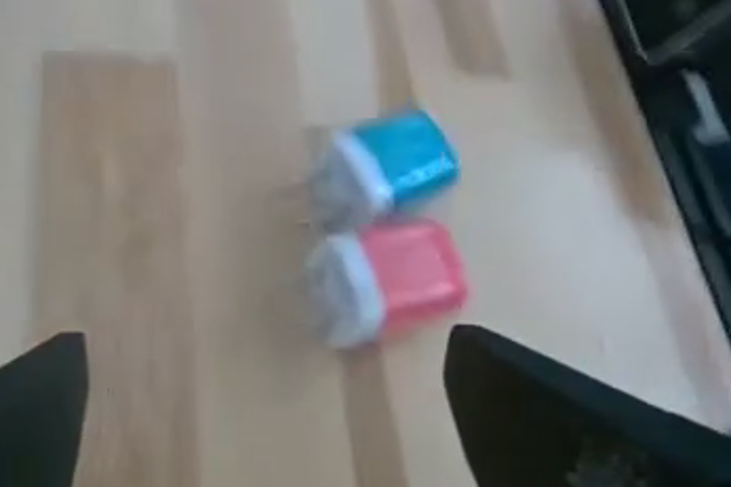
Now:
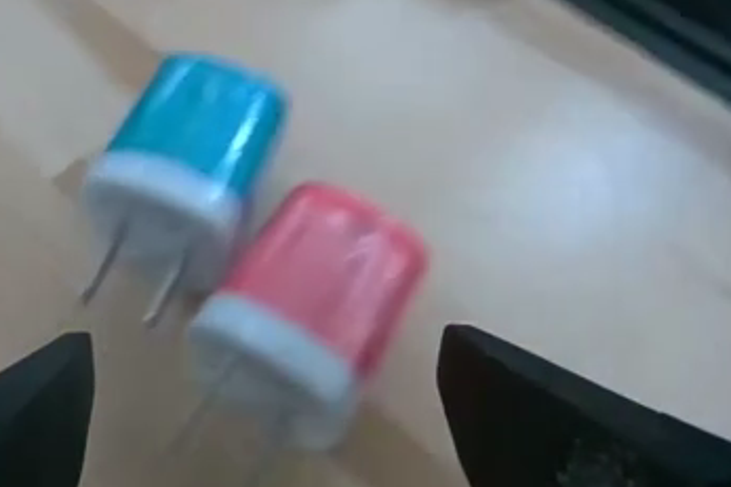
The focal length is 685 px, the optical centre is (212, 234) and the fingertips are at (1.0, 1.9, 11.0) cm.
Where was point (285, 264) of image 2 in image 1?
[393, 249]
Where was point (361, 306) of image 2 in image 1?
[413, 291]
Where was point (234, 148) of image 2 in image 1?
[409, 176]
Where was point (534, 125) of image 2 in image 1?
[603, 305]
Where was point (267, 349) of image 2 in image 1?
[354, 275]
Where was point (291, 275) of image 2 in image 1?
[391, 256]
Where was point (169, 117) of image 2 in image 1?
[391, 137]
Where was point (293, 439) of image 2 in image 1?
[329, 334]
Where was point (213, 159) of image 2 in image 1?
[395, 174]
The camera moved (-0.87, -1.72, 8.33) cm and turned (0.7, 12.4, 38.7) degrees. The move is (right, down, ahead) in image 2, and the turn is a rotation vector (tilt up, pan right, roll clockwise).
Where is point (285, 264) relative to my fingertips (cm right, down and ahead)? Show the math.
Match in image 1: (393, 249)
Lens distortion: small
Without the rotation = (393, 249) rotated by (-0.7, -12.4, -38.7) degrees = (225, 191)
Parallax in y = 191 − 264 = -73 px
Pixels from centre = 191 − 234 = -43 px
Depth = (focal length × move down − pixels from centre × move ahead) ÷ parallax = (685 × (-1.72) − (-43) × 8.33) ÷ (-73) = (-1178.2 − (-358.19)) ÷ (-73) = -820.01 ÷ (-73) = 11.2 cm
Right of the camera = (x − centre x) × depth ÷ focal length = (285 − 212) × 11.2 ÷ 685 = 1.2 cm
Down from the camera = (y − centre y) × depth ÷ focal length = (264 − 234) × 11.2 ÷ 685 = 0.5 cm
From the fingertips = (right, down, depth) − fingertips = (1.2, 0.5, 11.2) − (1.0, 1.9, 11.0) = (0.2, -1.4, 0.2) cm
Between the fingers? maybe
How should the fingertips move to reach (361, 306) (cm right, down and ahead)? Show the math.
Match in image 1: (413, 291)
Lens distortion: small
Without the rotation = (413, 291) rotated by (-0.7, -12.4, -38.7) degrees = (264, 211)
Parallax in x = 264 − 361 = -97 px
Pixels from centre = 264 − 212 = 52 px
Depth = (focal length × move right − pixels from centre × move ahead) ÷ parallax = (685 × (-0.87) − 52 × 8.33) ÷ (-97) = (-595.95 − 433.16) ÷ (-97) = -1029.11 ÷ (-97) = 10.6 cm
Right of the camera = (x − centre x) × depth ÷ focal length = (361 − 212) × 10.6 ÷ 685 = 2.3 cm
Down from the camera = (y − centre y) × depth ÷ focal length = (306 − 234) × 10.6 ÷ 685 = 1.1 cm
From the fingertips = (right, down, depth) − fingertips = (2.3, 1.1, 10.6) − (1.0, 1.9, 11.0) = (1.3, -0.8, -0.4) cm
Between the fingers? yes
